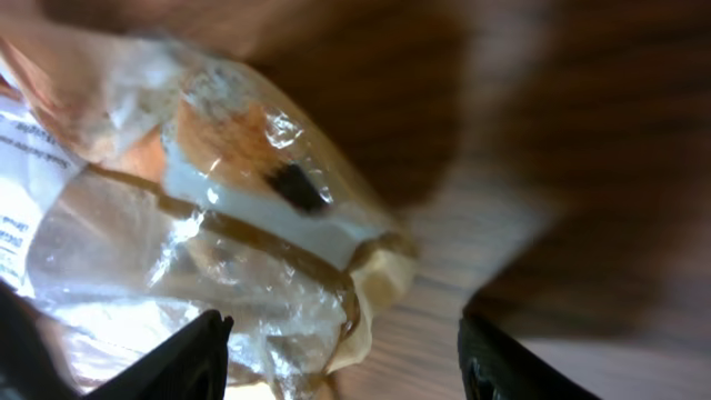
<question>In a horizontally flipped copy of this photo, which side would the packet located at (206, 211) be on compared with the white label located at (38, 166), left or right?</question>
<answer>left</answer>
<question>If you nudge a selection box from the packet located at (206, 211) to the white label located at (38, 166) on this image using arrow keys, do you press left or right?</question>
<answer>left</answer>
